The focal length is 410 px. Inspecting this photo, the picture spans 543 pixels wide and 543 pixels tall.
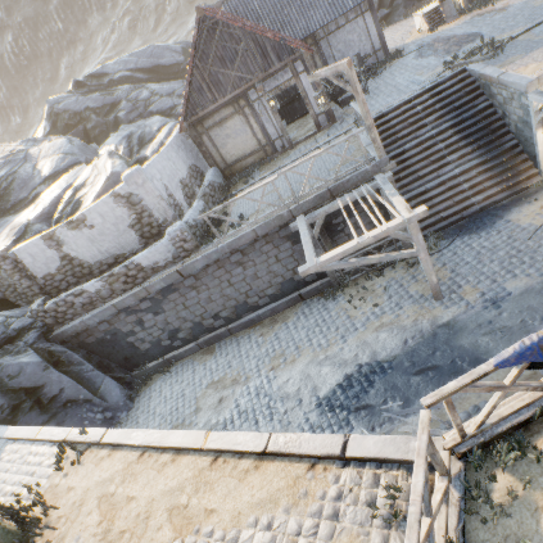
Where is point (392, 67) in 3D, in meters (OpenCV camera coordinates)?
(5.98, -9.83, 20.91)

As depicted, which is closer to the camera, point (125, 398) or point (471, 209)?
point (471, 209)

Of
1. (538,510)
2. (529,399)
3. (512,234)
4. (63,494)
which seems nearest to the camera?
(538,510)

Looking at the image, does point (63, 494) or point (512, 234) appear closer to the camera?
point (63, 494)

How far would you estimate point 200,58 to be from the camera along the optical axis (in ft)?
56.0

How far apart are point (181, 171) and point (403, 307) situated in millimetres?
10418

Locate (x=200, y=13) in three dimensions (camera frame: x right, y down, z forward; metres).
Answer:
(-2.41, -8.95, 15.75)

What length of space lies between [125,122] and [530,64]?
88.7 ft

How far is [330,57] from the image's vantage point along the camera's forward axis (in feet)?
72.9

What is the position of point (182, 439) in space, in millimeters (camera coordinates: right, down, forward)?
(-1689, 3264, 7729)

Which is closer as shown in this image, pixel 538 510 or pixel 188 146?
pixel 538 510

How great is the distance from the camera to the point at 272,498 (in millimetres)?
5890

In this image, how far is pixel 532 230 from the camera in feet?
39.8

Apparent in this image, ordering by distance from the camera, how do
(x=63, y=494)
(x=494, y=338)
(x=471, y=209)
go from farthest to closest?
1. (x=471, y=209)
2. (x=494, y=338)
3. (x=63, y=494)

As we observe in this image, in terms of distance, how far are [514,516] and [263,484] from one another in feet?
11.6

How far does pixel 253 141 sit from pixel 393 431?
45.8ft

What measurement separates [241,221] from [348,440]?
378 inches

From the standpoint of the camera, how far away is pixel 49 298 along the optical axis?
53.6 ft

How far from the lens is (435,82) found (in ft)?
52.8

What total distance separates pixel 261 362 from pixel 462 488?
379 inches

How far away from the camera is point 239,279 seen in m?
15.3

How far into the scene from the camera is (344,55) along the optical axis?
22219 millimetres

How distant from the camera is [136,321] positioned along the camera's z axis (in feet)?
52.9
